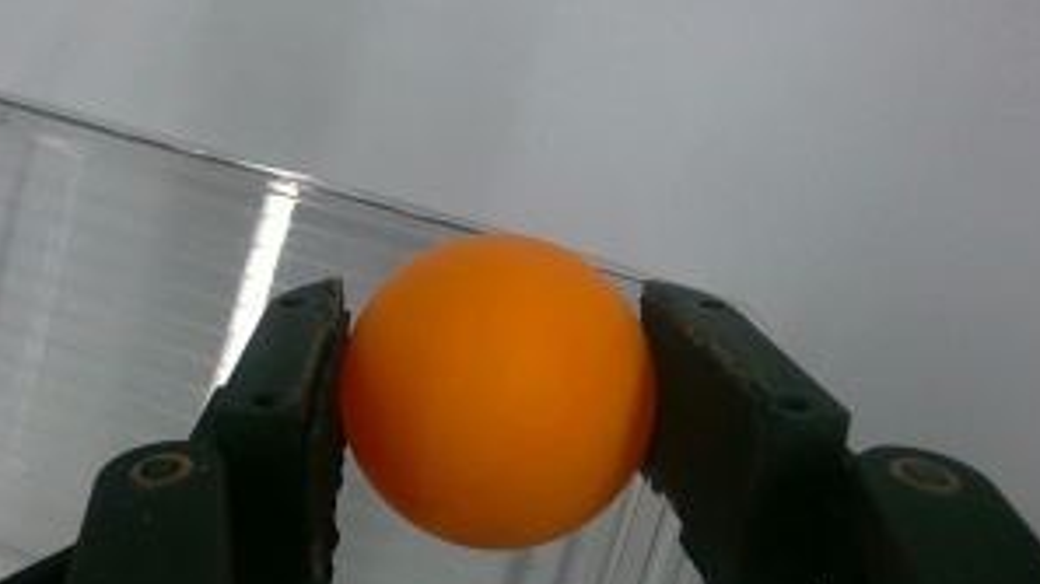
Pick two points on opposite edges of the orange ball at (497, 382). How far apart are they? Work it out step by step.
Physical span ≈ 3.4 cm
Endpoints: (497, 236), (497, 547)
Span in the image = 547 - 236 = 311 px
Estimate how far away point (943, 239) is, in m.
0.221
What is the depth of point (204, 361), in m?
0.257
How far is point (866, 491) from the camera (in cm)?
6.0
